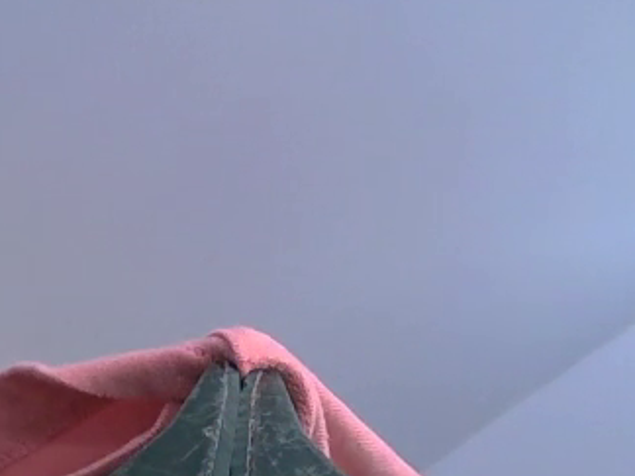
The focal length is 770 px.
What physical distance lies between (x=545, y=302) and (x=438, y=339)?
0.150 meters

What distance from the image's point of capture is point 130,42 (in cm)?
70.8

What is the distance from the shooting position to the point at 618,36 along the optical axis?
32.05 inches

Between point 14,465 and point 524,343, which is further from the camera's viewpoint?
point 524,343

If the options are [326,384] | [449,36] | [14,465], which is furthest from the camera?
[326,384]

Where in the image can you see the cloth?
(38,426)

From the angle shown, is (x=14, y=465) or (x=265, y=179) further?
(x=265, y=179)

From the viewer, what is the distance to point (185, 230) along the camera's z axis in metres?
0.839

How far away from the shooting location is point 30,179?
2.509 feet

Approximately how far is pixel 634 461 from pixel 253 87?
71.1cm

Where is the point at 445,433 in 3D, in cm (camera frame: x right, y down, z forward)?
(19.1, 29.4, 113.9)

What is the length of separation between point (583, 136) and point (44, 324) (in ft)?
2.128

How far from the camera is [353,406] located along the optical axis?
106.3 centimetres

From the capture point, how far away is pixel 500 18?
775 millimetres

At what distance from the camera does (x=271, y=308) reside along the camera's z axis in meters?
0.929

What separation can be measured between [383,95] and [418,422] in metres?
0.525

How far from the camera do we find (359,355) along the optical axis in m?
1.008

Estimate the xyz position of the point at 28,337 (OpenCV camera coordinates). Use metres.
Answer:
(-0.339, 0.117, 0.876)
